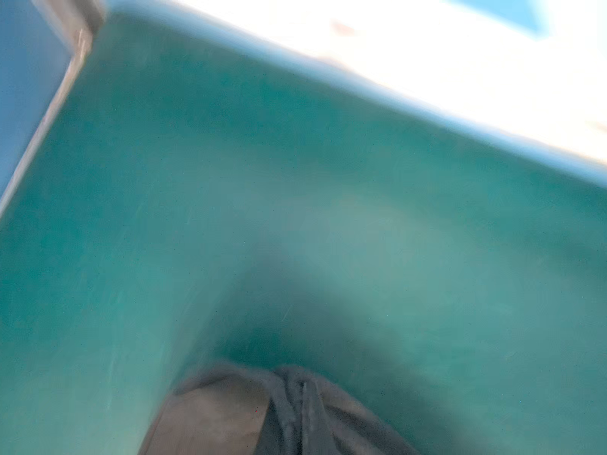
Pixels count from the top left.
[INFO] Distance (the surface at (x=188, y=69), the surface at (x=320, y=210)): 157 mm.
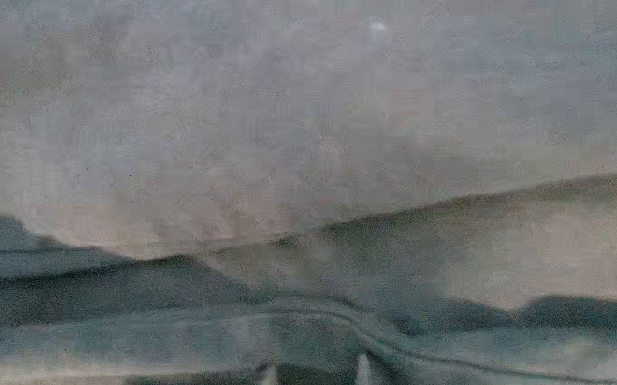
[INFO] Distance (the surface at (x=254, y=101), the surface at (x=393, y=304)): 69 mm.
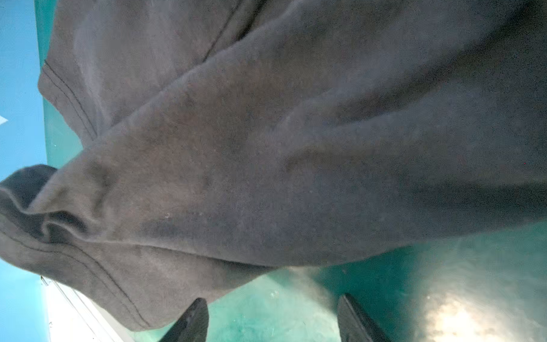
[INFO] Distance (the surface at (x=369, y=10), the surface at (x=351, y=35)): 8 mm.
